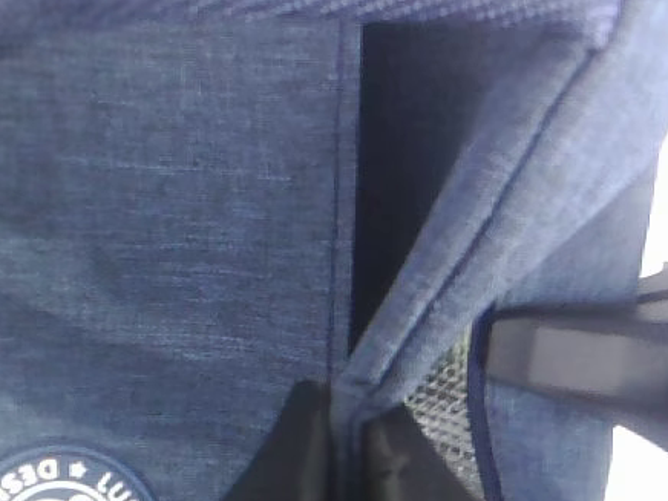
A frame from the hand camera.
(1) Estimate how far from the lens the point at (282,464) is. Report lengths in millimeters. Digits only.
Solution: 93
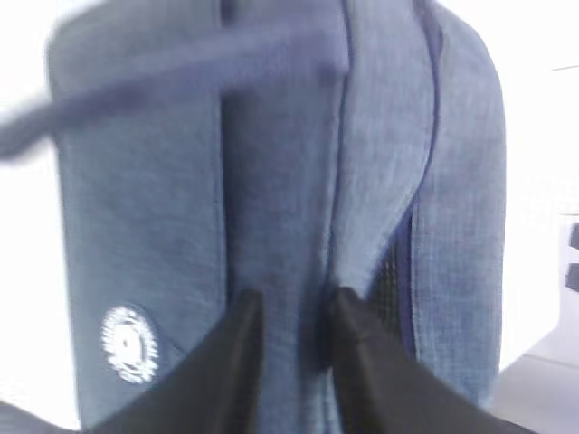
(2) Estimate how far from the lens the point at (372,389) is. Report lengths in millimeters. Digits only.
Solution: 76
